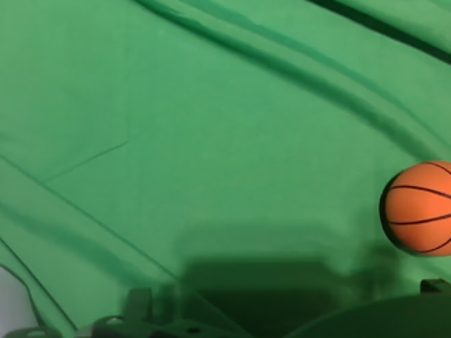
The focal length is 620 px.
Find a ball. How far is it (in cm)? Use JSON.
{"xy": [438, 210], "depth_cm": 37.2}
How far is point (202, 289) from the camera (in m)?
0.423
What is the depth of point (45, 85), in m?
0.423
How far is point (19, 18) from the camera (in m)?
0.422
